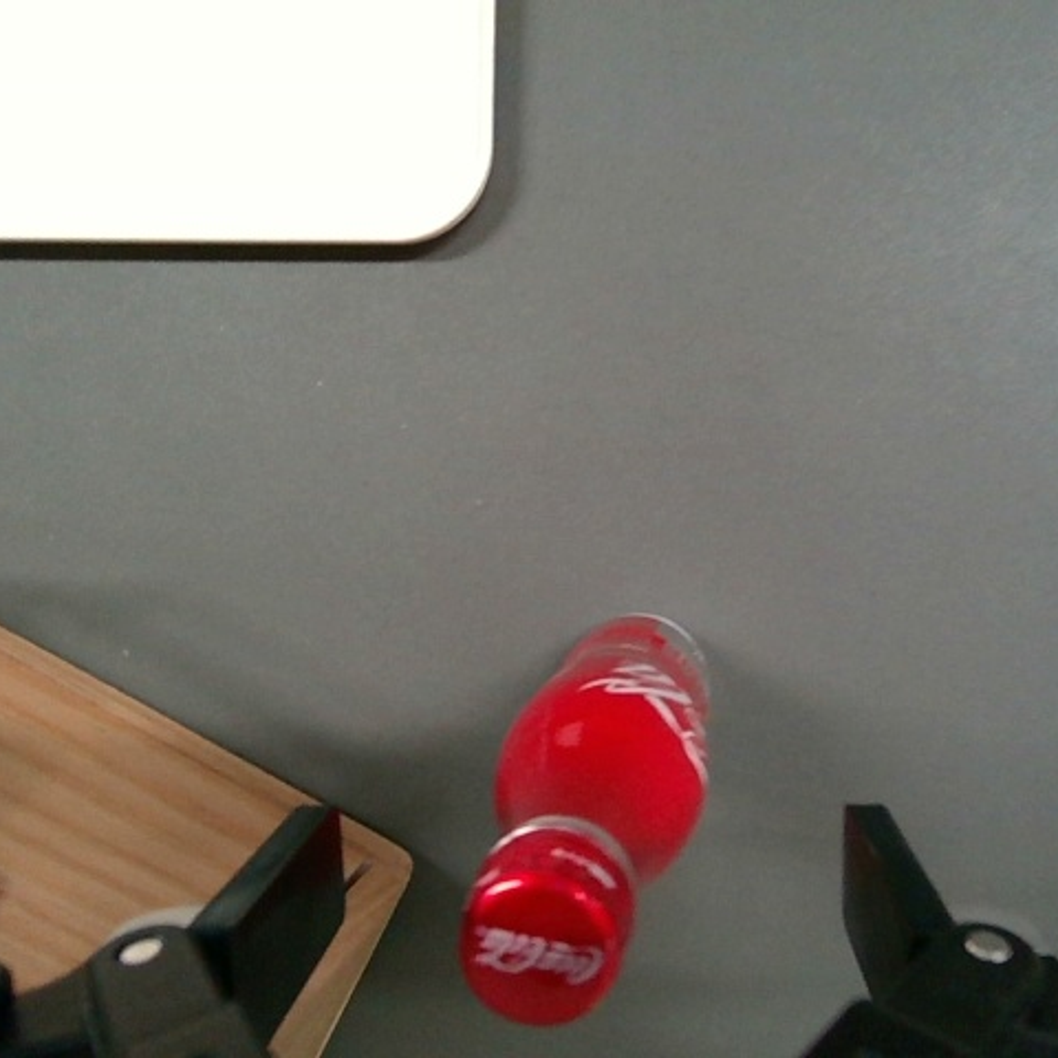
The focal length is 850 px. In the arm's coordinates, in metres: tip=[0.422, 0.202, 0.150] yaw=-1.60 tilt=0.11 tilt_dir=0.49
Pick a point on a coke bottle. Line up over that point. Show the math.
Coke bottle: pixel (598, 783)
Where the gripper would land: (582, 821)
Error right in the picture ≈ -0.001 m
Error up in the picture ≈ -0.005 m, after correcting for the viewing angle (in raw pixels, the point is above the landing spot)
Picture right, in the arm's axes = (cos(yaw), sin(yaw)) = (cos(-1.60), sin(-1.60)) = (-0.029, -1.000)
Picture up, in the arm's axes = (-sin(yaw), cos(yaw)) = (1.000, -0.029)
Move = error right × picture right + error up × picture up = -0.001 × (-0.029, -1.000) + (-0.005) × (1.000, -0.029) = (-0.005, 0.001) m
Target = tip + move = (0.422, 0.202) + (-0.005, 0.001) = (0.417, 0.203) m
Distance to move = √((-0.005)² + 0.001²) = 0.005 m
Lined up before moving (within 0.02 m)? 0.005 < 0.02, so yes
